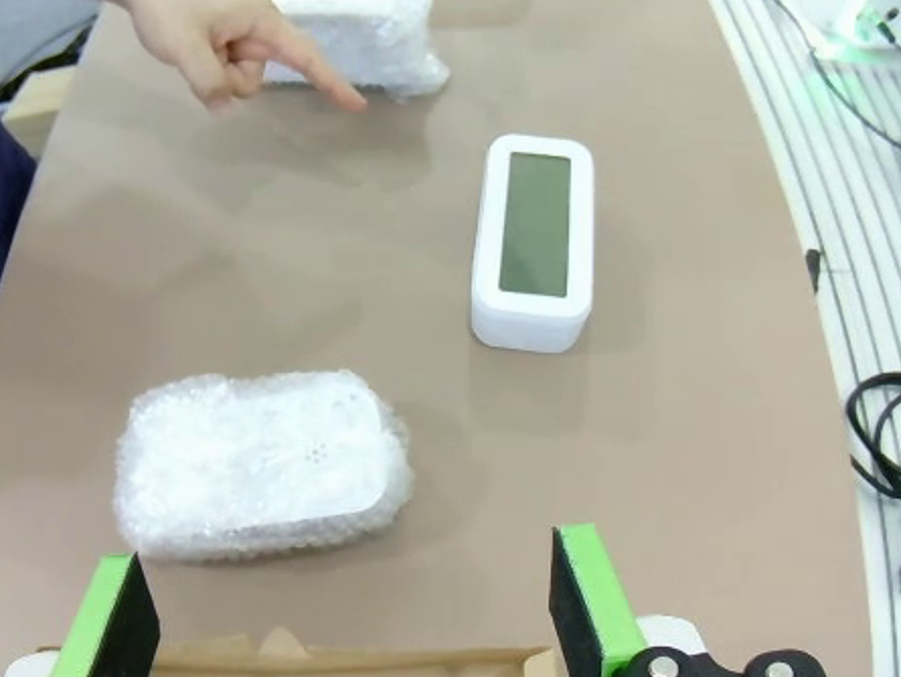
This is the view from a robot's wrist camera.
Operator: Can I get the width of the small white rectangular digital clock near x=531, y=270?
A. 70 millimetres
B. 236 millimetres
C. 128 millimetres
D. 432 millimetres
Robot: A. 70 millimetres
